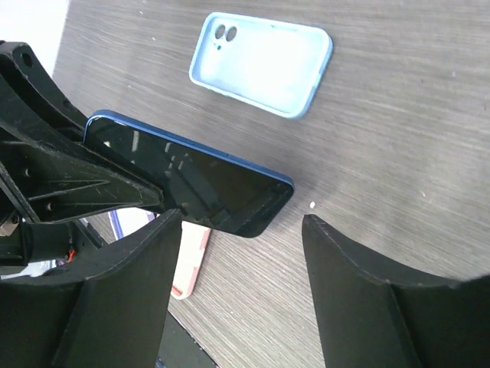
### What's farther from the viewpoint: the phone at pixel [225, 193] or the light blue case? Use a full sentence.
Of the two, the phone at pixel [225, 193] and the light blue case, the farther is the light blue case.

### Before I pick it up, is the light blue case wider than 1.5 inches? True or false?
true

